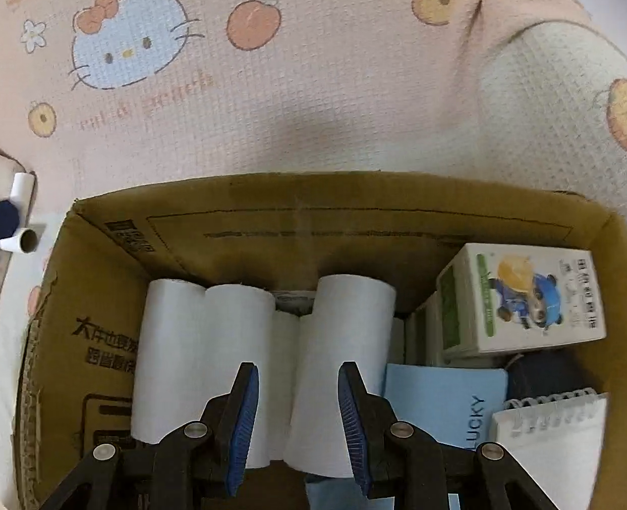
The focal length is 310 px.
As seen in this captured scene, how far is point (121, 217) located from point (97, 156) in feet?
0.846

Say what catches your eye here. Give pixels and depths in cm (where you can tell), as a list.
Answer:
- panda-print carton (526, 296)
- cardboard box (103, 312): 15.4 cm
- small tube (22, 239)

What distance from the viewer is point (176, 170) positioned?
1.068 feet

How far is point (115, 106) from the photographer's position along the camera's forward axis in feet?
0.948

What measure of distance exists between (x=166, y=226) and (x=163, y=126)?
240 mm

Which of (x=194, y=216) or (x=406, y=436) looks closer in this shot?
(x=406, y=436)

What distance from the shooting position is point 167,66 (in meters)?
0.284

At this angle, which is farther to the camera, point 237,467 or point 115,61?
point 115,61

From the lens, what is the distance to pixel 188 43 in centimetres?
27.5

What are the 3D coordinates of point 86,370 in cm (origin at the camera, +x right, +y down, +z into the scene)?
(-13.2, 6.3, 13.5)

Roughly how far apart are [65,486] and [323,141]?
334mm

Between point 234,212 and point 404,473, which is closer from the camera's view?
point 404,473

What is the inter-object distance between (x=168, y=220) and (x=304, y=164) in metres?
0.192

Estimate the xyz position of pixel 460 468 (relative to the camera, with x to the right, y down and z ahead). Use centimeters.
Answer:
(3.9, 5.2, 5.9)

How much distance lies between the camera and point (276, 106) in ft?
1.082

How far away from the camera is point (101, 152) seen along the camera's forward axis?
30.5cm

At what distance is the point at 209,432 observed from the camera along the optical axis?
0.070 metres

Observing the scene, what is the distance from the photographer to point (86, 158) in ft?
0.990
